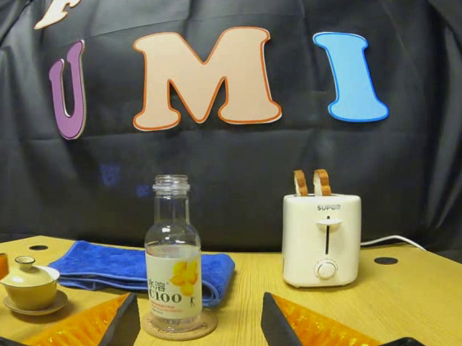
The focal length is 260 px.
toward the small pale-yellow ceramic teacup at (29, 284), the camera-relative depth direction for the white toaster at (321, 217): closer
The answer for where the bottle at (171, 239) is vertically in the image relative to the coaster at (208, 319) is up.
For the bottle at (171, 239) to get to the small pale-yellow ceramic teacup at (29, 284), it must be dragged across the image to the left.
